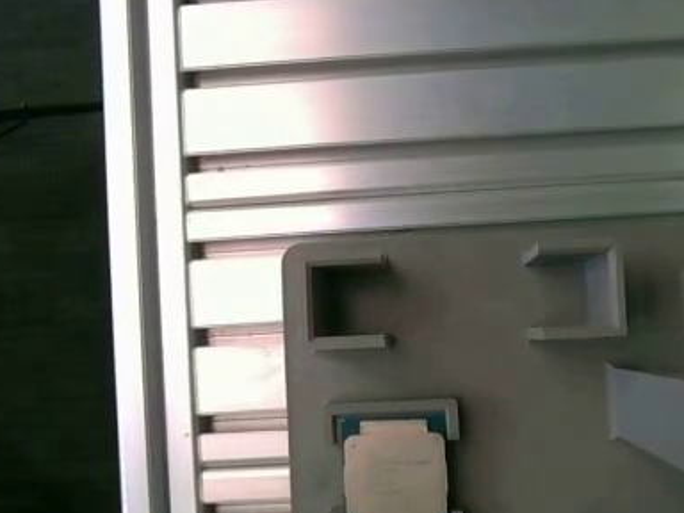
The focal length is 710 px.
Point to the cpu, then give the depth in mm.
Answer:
[396,476], 290 mm

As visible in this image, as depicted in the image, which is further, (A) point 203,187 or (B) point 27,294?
(B) point 27,294

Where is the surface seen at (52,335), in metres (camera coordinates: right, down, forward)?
(-0.484, 0.135, 1.219)

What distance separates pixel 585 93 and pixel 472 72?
52mm

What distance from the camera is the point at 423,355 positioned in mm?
310

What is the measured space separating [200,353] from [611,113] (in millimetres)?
217

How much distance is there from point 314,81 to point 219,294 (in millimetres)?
108

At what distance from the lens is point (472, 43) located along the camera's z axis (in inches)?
12.87

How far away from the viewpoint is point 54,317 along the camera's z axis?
1.222 meters

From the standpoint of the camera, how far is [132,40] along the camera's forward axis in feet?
1.136

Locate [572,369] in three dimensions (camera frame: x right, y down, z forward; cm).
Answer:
(10.1, 5.0, 30.1)

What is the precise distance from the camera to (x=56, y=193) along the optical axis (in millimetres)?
1248

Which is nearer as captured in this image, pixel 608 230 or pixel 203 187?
pixel 608 230

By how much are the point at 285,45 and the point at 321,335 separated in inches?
5.51

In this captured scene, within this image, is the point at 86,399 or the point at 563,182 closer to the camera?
the point at 563,182

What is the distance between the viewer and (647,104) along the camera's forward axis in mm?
315

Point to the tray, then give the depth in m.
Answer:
(547, 440), 0.299 m

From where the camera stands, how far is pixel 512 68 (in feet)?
1.063

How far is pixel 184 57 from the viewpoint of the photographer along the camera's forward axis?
13.47 inches
